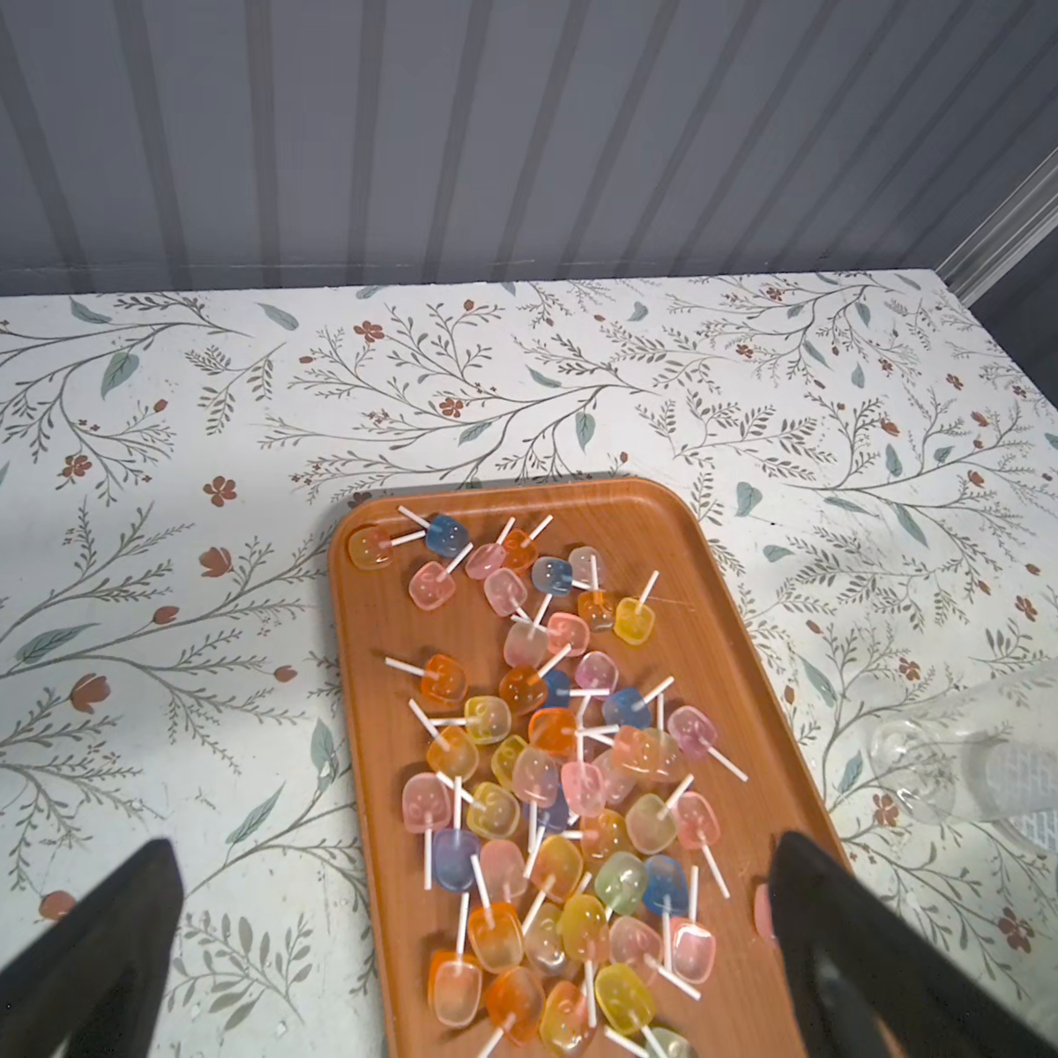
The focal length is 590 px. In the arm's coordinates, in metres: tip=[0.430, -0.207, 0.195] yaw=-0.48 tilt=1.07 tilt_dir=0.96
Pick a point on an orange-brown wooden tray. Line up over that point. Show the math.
Orange-brown wooden tray: at (626, 516)
Spot straight below the gripper: (374, 911)
Offset right in the picture ≈ 0.137 m
Offset up in the picture ≈ 0.193 m
Picture right, in the arm's axes = (cos(yaw), sin(yaw)) = (cos(-0.48), sin(-0.48)) = (0.887, -0.462)
Picture up, in the arm's axes = (-sin(yaw), cos(yaw)) = (0.462, 0.887)
Move = offset right × picture right + offset up × picture up = 0.137 × (0.887, -0.462) + 0.193 × (0.462, 0.887) = (0.211, 0.108) m
New position = tip + move = (0.430, -0.207) + (0.211, 0.108) = (0.641, -0.099) m
Length of the move = √(0.211² + 0.108²) = 0.237 m
Already lined up (within 0.02 m)? 0.237 ≥ 0.02, so no
